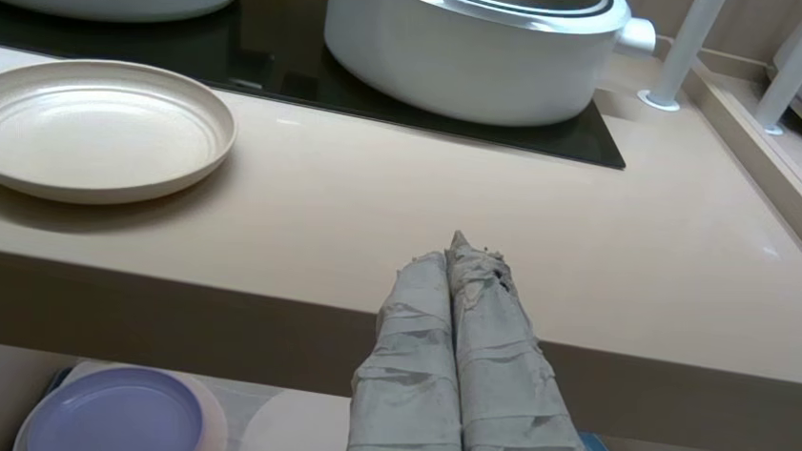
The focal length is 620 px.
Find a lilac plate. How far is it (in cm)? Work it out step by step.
Pixel: (114, 432)
Edge pixels: (28, 434), (200, 434)
Size in the image = 200 - 28 = 172 px
Real size ~ 19.2 cm
Distance from the camera = focal length * real size / size in the image = 620 * 19.2 / 172 = 69.2 cm
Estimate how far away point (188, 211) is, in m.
0.432
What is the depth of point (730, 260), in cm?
53.0
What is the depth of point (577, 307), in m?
0.439
